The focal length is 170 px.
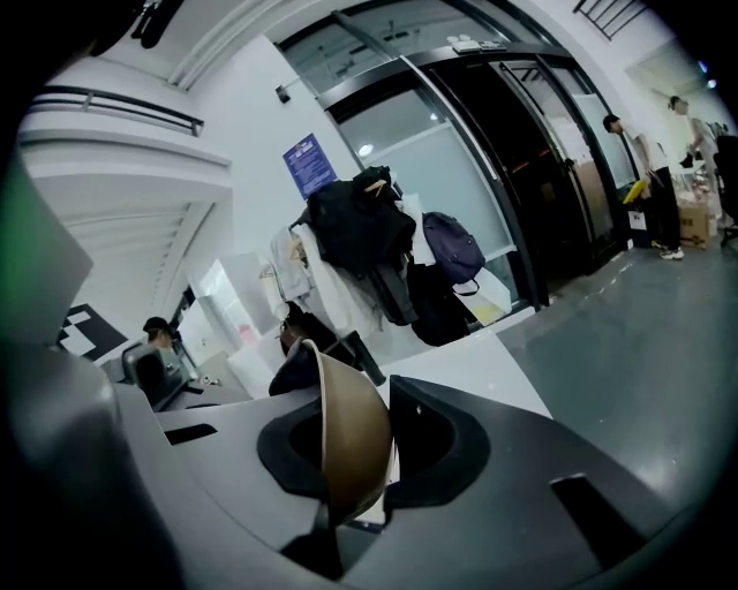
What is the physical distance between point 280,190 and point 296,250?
0.675 m

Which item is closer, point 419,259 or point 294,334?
point 419,259

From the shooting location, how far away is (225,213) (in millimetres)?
1253

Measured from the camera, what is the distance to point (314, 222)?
0.823 metres

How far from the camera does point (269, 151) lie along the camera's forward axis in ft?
3.409

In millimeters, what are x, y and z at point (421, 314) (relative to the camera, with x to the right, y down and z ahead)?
(225, 101, 866)

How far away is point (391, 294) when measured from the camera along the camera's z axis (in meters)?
0.875

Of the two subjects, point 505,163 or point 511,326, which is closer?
point 505,163

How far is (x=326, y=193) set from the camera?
2.705 feet

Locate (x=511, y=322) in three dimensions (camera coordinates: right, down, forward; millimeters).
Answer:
(1272, 265, 1405)

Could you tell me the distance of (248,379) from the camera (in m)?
1.064

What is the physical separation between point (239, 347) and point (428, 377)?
1523 mm

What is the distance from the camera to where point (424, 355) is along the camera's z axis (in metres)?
0.490

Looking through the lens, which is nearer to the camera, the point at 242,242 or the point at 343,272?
the point at 343,272

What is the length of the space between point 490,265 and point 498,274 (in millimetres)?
140

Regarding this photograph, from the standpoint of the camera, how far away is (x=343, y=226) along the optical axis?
0.760 m

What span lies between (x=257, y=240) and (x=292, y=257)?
69.4 centimetres
